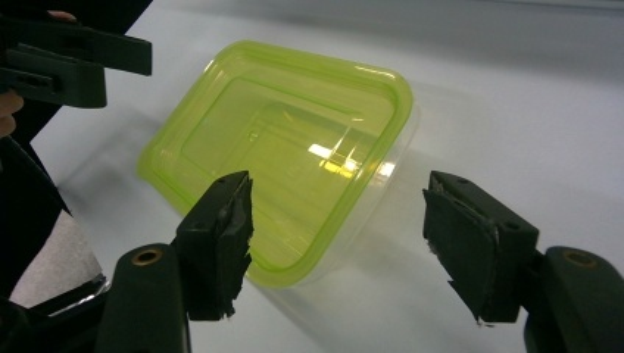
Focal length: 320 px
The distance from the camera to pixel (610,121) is 14.3 centimeters.
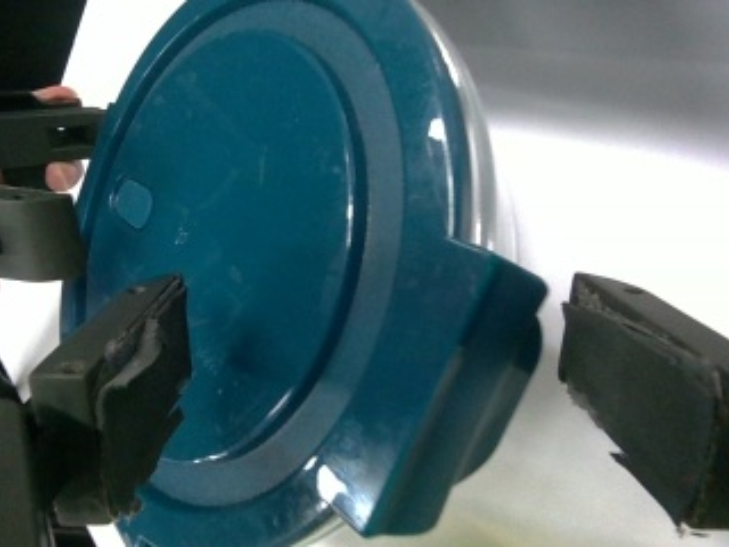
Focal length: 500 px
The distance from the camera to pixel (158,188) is 13.3 centimeters.
